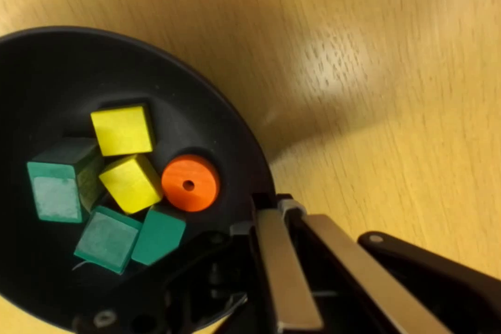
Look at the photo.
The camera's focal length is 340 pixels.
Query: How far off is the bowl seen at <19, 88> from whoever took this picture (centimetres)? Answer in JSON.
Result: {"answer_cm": 17.4}
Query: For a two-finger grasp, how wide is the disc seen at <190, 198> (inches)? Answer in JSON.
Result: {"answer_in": 1.5}
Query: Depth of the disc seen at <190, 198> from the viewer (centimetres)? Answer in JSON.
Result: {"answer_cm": 21.3}
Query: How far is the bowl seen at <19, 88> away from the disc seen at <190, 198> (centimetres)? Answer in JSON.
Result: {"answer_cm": 11.1}
